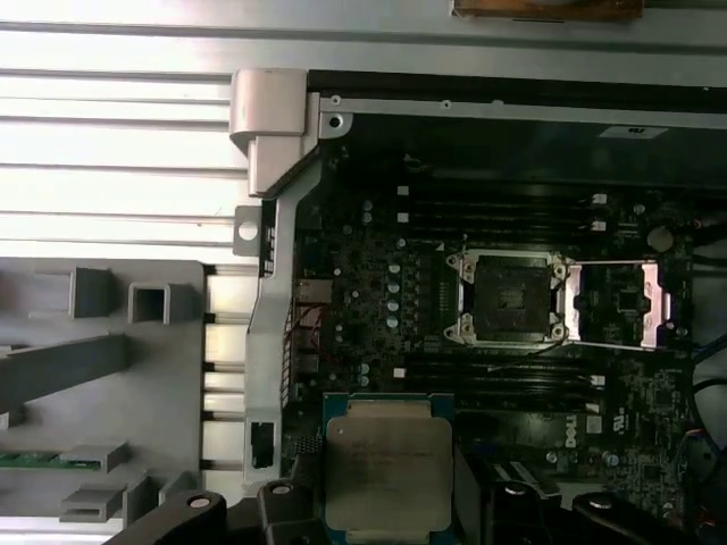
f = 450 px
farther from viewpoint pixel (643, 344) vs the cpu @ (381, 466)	pixel (643, 344)
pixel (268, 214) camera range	21.6cm
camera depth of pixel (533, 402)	34.4cm
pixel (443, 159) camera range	30.0cm
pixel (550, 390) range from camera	34.4cm
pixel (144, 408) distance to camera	36.0cm
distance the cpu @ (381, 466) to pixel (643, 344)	23.6cm
